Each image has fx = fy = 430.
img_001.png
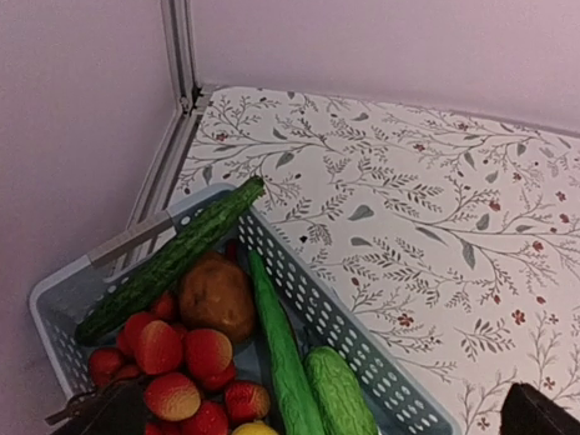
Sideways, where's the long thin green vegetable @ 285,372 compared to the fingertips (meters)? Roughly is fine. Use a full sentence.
The left/right displacement of the long thin green vegetable @ 285,372 relative to the tool tip is 0.03 m left.
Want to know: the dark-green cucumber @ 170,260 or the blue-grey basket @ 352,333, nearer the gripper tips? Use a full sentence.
When the dark-green cucumber @ 170,260 and the blue-grey basket @ 352,333 are compared by distance to the fingertips, the closer is the blue-grey basket.
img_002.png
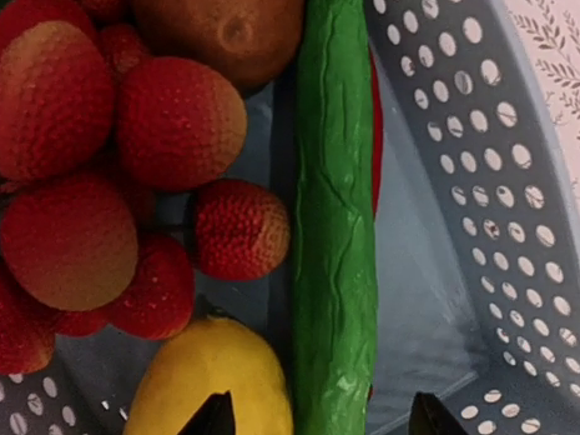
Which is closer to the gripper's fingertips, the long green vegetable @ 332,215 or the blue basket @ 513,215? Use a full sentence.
Measured against the long green vegetable @ 332,215 and the blue basket @ 513,215, the gripper tips sit closer to the long green vegetable.
